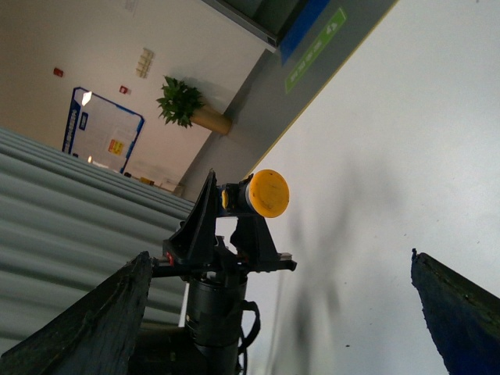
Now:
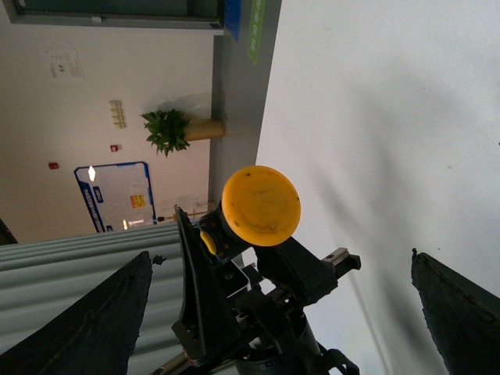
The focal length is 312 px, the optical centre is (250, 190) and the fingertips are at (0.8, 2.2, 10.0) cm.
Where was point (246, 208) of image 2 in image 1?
[262, 189]
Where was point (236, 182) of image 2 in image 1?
[263, 174]
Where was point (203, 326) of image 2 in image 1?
[195, 244]
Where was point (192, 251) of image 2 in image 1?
[209, 199]
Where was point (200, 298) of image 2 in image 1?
[201, 227]
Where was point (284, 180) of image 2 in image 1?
[287, 187]
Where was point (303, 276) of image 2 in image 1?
[262, 251]
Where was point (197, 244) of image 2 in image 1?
[214, 197]
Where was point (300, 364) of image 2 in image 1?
[231, 301]
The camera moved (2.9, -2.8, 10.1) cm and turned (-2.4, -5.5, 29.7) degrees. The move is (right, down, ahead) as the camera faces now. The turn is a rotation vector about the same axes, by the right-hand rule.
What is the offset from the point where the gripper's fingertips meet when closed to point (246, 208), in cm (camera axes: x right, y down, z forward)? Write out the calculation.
Same point in image 1: (262, 189)
Lens distortion: small
Corrected for the turn = (262, 189) rotated by (2.4, 5.5, -29.7) degrees = (285, 163)
Parallax in y = 163 - 208 = -45 px
Pixels from centre = 163 - 190 = -27 px
Depth = (focal length · move down - pixels from centre · move ahead) / parallax = (312 · (-2.8) - (-27) · 10.1) / (-45) = (-873.6 - (-272.7)) / (-45) = -600.9 / (-45) = 13.4 cm
Right of the camera = (x - centre x) · depth / focal length = (246 - 250) · 13.4 / 312 = -0.2 cm
Down from the camera = (y - centre y) · depth / focal length = (208 - 190) · 13.4 / 312 = 0.8 cm
From the fingertips = (right, down, depth) - fingertips = (-0.2, 0.8, 13.4) - (0.8, 2.2, 10.0) = (-1.0, -1.4, 3.4) cm
Would closing now pinch that exact spot? no
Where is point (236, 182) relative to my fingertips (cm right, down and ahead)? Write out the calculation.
Same point in image 1: (263, 174)
Lens distortion: small
Corrected for the turn = (263, 174) rotated by (2.4, 5.5, -29.7) degrees = (279, 149)
Parallax in x = 279 - 236 = 43 px
Pixels from centre = 279 - 250 = 29 px
Depth = (focal length · move right - pixels from centre · move ahead) / parallax = (312 · 2.9 - 29 · 10.1) / 43 = (904.8 - 292.9) / 43 = 611.9 / 43 = 14.2 cm
Right of the camera = (x - centre x) · depth / focal length = (236 - 250) · 14.2 / 312 = -0.6 cm
Down from the camera = (y - centre y) · depth / focal length = (182 - 190) · 14.2 / 312 = -0.4 cm
From the fingertips = (right, down, depth) - fingertips = (-0.6, -0.4, 14.2) - (0.8, 2.2, 10.0) = (-1.4, -2.6, 4.2) cm
Would closing now pinch that exact spot? no
